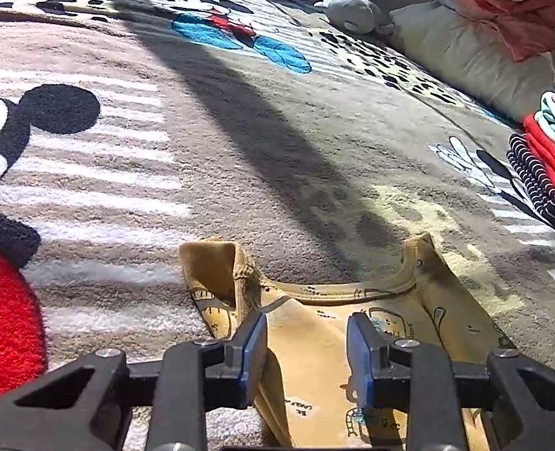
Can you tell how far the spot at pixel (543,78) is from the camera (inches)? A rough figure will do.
Approximately 29 inches.
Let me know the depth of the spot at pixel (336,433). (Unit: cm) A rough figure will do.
13 centimetres from the camera.
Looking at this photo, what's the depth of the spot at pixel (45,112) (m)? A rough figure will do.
Approximately 0.24 metres.
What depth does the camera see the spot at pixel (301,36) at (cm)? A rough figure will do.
Depth: 68 centimetres.
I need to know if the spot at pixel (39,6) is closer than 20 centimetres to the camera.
Nope
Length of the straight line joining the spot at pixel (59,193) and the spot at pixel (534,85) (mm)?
roughly 843 millimetres
